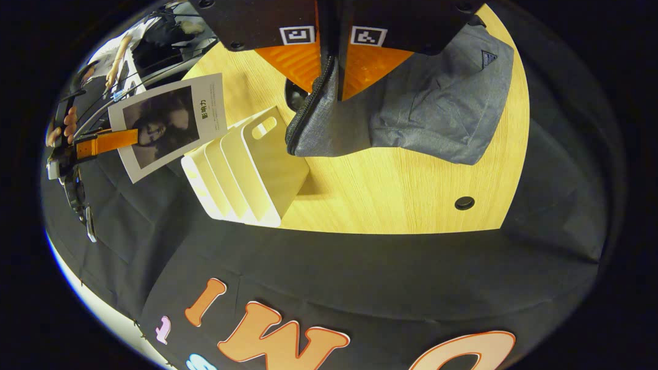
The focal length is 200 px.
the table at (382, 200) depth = 54.7 centimeters
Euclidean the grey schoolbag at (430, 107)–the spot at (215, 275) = 101.9 centimeters
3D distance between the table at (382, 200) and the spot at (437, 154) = 23.5 centimeters
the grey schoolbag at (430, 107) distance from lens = 29.6 centimeters
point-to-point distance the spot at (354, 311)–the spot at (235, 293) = 45.9 centimeters
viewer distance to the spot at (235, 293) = 57.5 centimeters
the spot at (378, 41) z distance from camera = 5.8 centimeters
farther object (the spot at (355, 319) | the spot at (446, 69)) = The spot at (355, 319)
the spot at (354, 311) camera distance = 42.0 centimeters
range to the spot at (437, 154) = 35.9 centimeters
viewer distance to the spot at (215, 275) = 69.1 centimeters
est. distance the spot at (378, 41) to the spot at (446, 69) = 29.5 centimeters
